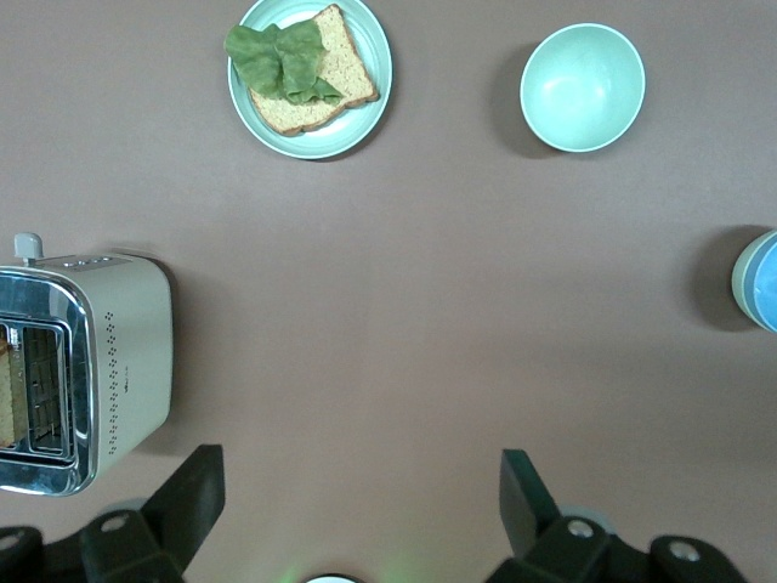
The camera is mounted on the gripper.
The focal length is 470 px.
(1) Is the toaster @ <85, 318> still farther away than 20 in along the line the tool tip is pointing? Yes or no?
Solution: no
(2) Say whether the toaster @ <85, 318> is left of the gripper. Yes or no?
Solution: yes
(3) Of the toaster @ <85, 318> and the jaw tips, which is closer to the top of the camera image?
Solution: the toaster @ <85, 318>
